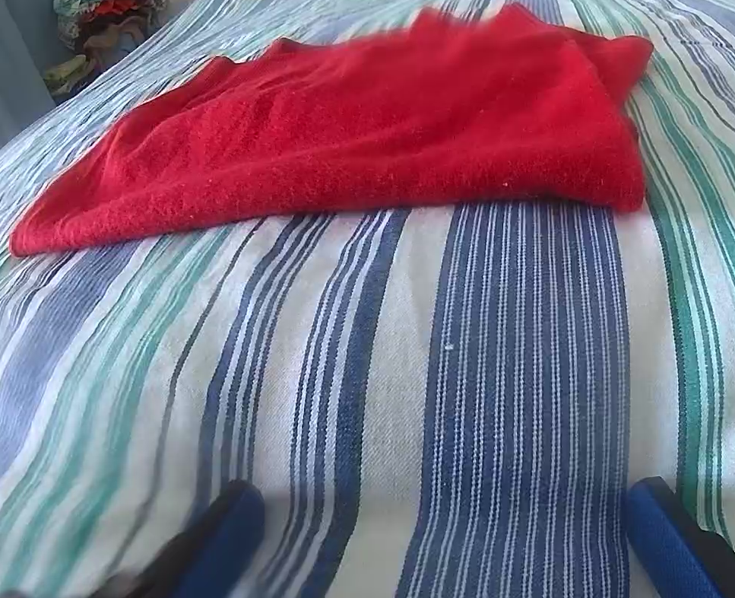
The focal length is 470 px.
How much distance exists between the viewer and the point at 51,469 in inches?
4.68

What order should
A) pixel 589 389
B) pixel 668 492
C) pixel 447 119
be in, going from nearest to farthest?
1. pixel 668 492
2. pixel 589 389
3. pixel 447 119

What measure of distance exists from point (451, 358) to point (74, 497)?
11.6 centimetres

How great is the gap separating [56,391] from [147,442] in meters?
0.06

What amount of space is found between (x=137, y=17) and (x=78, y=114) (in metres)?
1.68

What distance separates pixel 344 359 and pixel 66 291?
0.16 m

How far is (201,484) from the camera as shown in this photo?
4.13 inches

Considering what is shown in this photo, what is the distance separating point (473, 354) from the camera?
4.36 inches

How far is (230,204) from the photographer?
0.605 ft

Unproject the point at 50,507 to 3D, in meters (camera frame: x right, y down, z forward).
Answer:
(-0.100, 0.058, 0.109)

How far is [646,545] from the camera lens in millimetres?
68

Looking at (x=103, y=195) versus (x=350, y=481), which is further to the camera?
(x=103, y=195)

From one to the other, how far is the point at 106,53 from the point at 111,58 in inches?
1.49

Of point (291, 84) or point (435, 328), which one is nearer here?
point (435, 328)

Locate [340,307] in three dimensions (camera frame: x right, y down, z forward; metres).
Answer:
(-0.008, 0.002, 0.133)

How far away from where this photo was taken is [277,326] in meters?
0.14

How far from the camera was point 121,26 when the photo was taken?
70.00 inches

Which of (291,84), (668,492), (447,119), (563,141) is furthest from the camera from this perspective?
(291,84)

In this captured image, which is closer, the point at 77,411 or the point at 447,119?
the point at 77,411

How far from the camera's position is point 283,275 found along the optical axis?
151mm

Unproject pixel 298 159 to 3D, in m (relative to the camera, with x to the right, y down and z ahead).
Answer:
(-0.029, -0.056, 0.182)

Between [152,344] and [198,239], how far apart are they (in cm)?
5.6

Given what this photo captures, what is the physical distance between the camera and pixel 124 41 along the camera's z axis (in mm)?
1849
